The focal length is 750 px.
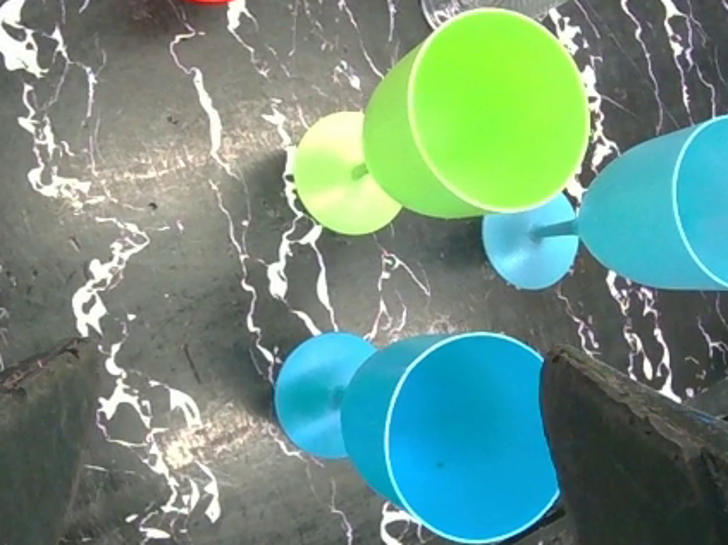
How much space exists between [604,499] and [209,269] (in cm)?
32.7

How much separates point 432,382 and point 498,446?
0.149 feet

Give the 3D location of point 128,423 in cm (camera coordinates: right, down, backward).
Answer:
(-12.8, 8.2, -39.8)

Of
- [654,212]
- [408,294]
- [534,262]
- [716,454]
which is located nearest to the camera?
[716,454]

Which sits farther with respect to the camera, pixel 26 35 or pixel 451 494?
pixel 26 35

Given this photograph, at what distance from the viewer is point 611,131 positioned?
53.0 cm

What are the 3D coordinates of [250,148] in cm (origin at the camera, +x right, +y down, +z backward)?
(-6.6, -7.2, -42.9)

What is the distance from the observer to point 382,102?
1.017 feet

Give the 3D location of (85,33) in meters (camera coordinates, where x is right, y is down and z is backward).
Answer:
(-0.152, -0.130, -0.395)

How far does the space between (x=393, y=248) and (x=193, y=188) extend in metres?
0.13

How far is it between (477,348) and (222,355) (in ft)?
0.54

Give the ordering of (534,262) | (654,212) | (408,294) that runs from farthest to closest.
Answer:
1. (534,262)
2. (408,294)
3. (654,212)

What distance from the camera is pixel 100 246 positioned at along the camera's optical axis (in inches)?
15.55

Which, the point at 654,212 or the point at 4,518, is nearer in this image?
the point at 4,518

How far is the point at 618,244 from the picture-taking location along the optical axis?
0.38 meters

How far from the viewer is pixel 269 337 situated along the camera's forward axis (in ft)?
1.41

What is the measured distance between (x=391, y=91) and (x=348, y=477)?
0.24m

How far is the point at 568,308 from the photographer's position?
511 millimetres

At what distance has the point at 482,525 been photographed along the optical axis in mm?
297

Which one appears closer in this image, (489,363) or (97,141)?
(489,363)

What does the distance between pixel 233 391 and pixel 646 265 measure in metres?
0.23

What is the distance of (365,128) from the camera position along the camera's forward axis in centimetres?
33.2

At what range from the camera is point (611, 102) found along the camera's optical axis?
1.743 ft
